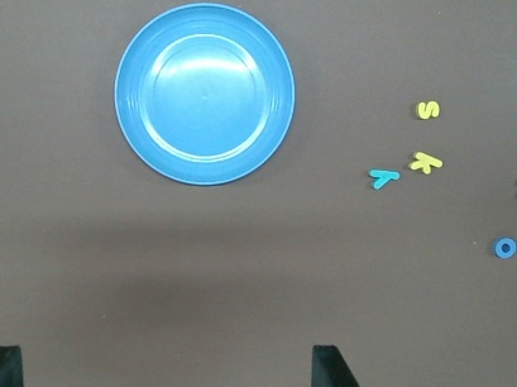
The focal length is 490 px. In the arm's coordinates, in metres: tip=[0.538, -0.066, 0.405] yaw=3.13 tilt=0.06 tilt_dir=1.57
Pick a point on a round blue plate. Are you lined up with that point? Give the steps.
Round blue plate: at (206, 95)
Spot straight below the gripper: (190, 176)
Offset right in the picture: about 0.020 m
Offset up in the picture: about 0.089 m
Picture right, in the arm's axes = (cos(yaw), sin(yaw)) = (cos(3.13), sin(3.13)) = (-1.000, 0.012)
Picture up, in the arm's axes = (-sin(yaw), cos(yaw)) = (-0.012, -1.000)
Move = offset right * picture right + offset up * picture up = 0.020 * (-1.000, 0.012) + 0.089 * (-0.012, -1.000) = (-0.021, -0.089) m
Target = tip + move = (0.538, -0.066) + (-0.021, -0.089) = (0.517, -0.155) m
Distance to move = sqrt((-0.021)^2 + (-0.089)^2) = 0.091 m
Lined up (within 0.02 m)? 0.091 >= 0.02, so no
